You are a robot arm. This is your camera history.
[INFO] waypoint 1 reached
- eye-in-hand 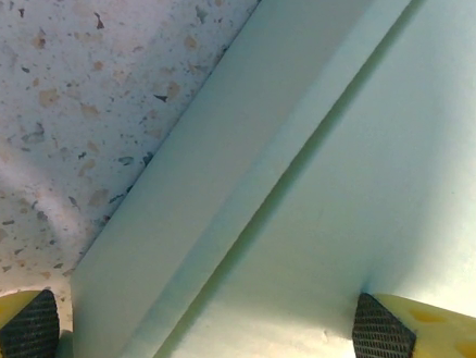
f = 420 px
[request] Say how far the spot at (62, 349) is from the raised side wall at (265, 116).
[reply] 67 millimeters
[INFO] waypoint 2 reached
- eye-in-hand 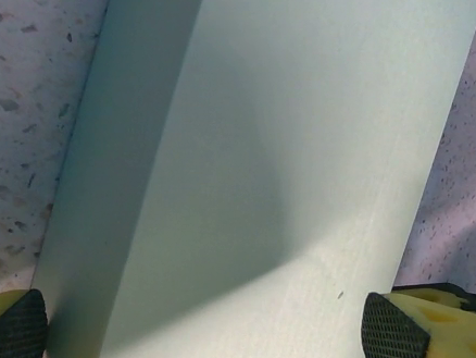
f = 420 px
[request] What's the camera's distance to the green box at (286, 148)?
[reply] 102 millimeters
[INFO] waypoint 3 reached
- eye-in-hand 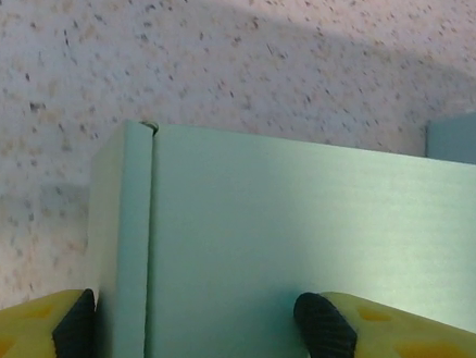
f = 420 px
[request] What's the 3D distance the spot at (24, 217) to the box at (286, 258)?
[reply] 91 millimeters
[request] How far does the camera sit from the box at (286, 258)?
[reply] 97 millimeters
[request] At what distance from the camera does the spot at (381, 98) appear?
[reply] 233 millimeters
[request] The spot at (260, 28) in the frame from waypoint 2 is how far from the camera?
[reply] 88 millimeters
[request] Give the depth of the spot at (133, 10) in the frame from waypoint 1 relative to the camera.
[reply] 86 millimeters
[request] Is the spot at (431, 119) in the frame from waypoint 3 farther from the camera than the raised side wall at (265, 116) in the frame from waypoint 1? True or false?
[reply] True
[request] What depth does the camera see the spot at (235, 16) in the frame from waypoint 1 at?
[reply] 97 millimeters
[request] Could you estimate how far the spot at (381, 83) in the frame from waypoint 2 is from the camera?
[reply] 118 millimeters
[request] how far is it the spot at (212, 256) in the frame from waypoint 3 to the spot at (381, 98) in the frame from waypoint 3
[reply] 177 millimeters
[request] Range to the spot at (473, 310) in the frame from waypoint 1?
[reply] 123 millimeters
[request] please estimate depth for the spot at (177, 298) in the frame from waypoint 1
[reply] 72 millimeters
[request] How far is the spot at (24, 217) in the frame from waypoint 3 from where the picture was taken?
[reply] 136 millimeters
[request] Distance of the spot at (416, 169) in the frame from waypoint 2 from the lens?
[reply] 141 millimeters
